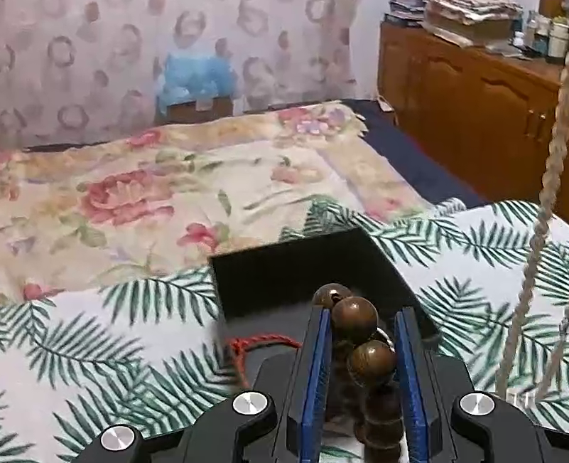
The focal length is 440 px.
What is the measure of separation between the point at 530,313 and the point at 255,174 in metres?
0.917

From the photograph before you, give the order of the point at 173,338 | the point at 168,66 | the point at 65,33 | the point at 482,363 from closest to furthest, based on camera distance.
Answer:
the point at 482,363 → the point at 173,338 → the point at 65,33 → the point at 168,66

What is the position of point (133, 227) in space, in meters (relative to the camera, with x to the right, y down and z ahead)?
(-0.353, -0.007, 0.980)

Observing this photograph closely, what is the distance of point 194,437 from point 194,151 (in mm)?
1283

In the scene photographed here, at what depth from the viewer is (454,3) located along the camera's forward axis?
153.2cm

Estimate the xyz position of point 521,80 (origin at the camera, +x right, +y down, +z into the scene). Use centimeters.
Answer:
(82.3, -53.8, 131.8)

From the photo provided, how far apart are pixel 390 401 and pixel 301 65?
216.1cm

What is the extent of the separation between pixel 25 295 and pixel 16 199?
0.456 metres

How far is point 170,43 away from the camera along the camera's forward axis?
189.2 cm

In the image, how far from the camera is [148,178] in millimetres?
1180

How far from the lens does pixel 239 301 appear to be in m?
0.349

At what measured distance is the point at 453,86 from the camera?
1.700m

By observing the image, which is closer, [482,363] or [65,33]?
[482,363]

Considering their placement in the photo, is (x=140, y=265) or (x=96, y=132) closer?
(x=140, y=265)

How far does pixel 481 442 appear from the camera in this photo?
6.8 cm

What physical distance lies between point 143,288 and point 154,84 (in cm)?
181.7

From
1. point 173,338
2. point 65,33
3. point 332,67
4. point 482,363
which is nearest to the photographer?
point 482,363

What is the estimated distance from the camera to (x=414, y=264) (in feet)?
1.309

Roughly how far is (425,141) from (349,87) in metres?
0.517

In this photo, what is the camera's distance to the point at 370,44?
217.5cm

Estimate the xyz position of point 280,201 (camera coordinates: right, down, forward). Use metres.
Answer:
(-0.011, -0.071, 1.051)

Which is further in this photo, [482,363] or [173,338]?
[173,338]

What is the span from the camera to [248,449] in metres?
0.076
